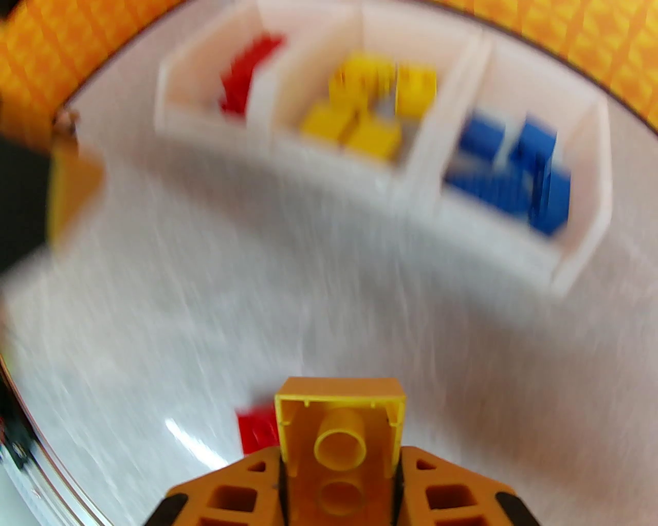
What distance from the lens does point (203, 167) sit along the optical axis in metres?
0.28

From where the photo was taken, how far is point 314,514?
6.8cm

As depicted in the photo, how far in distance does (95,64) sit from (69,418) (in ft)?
1.90

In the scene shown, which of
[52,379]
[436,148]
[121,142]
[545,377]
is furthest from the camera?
[121,142]

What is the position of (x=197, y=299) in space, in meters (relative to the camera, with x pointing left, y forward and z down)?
(0.099, 0.241, 0.012)

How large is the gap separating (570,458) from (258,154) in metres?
0.33

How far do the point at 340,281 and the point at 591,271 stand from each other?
0.683 feet

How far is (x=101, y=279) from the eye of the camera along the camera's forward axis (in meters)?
0.25

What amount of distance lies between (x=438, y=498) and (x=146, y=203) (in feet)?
1.01

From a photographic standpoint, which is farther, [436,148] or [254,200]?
[254,200]

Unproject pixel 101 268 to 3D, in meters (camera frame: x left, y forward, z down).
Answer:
(0.209, 0.257, -0.013)

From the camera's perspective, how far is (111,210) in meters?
0.27

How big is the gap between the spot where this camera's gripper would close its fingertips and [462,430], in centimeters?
14.6

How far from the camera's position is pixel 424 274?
0.764 ft

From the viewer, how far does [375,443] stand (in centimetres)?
7.5

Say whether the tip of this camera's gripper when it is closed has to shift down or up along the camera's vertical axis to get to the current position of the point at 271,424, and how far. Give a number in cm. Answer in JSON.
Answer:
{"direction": "down", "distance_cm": 3.5}

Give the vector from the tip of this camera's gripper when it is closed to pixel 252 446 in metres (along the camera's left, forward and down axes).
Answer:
(0.051, 0.098, 0.050)

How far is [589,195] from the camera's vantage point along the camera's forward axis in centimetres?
17.2

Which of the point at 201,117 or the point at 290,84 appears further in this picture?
the point at 201,117

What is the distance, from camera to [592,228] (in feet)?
0.53

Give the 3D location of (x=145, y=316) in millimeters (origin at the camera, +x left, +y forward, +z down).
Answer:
(147, 240, 26)

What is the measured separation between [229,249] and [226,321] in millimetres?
54

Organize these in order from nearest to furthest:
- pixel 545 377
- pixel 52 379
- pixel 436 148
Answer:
pixel 436 148
pixel 545 377
pixel 52 379

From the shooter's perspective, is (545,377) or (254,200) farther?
(254,200)

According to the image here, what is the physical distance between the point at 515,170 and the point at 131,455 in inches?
15.37

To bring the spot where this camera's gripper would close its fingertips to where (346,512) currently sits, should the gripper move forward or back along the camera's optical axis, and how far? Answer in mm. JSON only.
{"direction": "back", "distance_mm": 22}

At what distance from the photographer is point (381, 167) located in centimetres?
20.8
